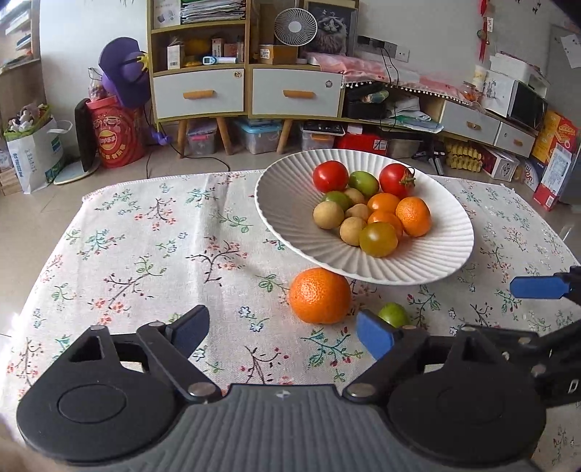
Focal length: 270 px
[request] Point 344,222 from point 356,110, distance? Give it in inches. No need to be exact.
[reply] approx. 39 inches
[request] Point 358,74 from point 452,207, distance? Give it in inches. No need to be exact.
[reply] approx. 37 inches
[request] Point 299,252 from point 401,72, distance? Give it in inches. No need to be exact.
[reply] approx. 47 inches
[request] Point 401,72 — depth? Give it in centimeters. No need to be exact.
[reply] approx. 92 centimeters
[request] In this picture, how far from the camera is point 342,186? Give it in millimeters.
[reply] approx. 257 millimeters
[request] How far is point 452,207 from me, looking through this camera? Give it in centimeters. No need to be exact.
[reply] approx. 24 centimeters
